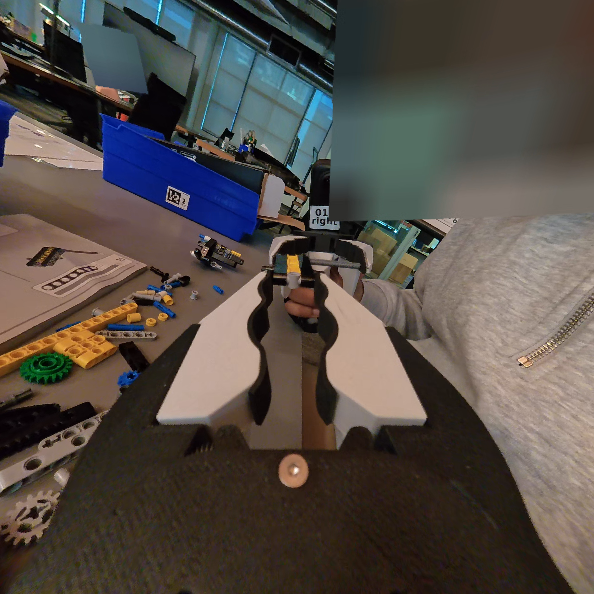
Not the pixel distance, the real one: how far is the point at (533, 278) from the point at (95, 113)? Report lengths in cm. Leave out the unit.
296.1
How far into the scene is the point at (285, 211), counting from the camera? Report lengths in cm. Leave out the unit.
352.3
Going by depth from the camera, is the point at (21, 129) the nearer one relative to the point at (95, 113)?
yes
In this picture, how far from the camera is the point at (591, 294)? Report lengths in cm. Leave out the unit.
15.0
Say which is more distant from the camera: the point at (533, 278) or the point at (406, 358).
point at (533, 278)
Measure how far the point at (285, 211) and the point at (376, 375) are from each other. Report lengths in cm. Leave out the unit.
366.0
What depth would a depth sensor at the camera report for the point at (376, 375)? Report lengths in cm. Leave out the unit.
7.5
